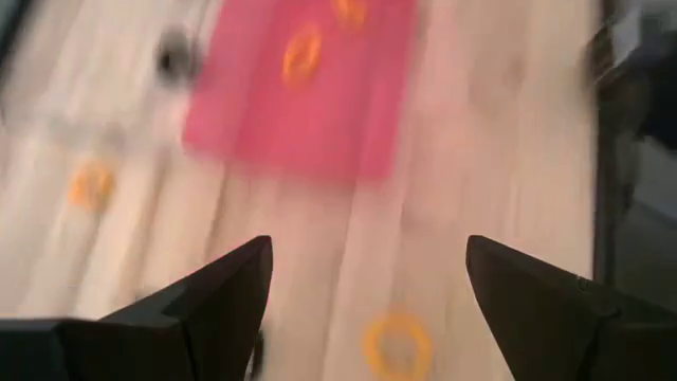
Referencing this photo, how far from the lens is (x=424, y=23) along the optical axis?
347 mm

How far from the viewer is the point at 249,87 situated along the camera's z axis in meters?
0.37

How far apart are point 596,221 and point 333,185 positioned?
0.717ft

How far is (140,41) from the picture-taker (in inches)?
16.67

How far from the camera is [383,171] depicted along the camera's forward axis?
316 millimetres

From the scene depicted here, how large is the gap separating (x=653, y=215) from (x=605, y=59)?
0.13 metres

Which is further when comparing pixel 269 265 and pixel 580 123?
pixel 580 123

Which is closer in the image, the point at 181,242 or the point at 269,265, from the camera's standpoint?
the point at 269,265

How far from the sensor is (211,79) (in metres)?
0.39

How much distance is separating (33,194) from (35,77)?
0.548ft

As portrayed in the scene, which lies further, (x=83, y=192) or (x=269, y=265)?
(x=83, y=192)

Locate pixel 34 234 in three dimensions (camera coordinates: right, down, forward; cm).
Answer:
(-34.6, 4.6, 38.1)

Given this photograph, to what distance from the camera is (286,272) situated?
1.024 feet

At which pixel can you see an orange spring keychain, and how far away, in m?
(397,344), 0.278 m

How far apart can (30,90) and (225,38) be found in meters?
0.28

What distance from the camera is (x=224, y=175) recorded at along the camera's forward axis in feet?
1.15

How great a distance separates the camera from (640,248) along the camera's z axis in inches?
10.20

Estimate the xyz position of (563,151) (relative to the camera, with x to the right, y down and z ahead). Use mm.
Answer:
(188, -36, 288)
